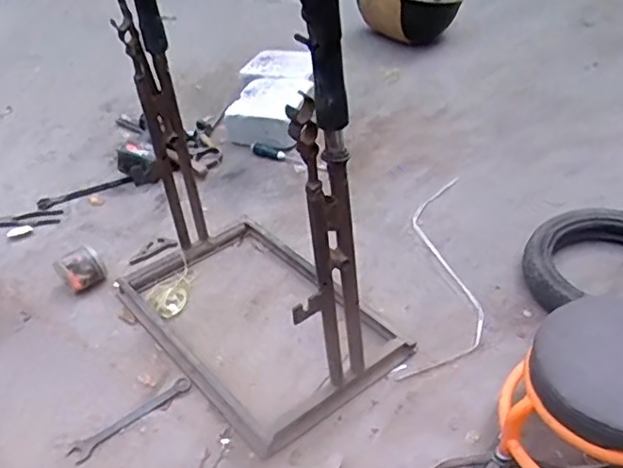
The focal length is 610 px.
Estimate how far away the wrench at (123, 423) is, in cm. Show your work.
Edge pixels: (74, 455), (187, 378)
Actual size parallel to the image plane ≈ 25.2 cm
Size in pixels = sqrt((187 - 74)^2 + (455 - 378)^2) = 137 px
Depth = focal length * actual size / size in pixels = 610 * 25.2 / 137 = 112.2 cm
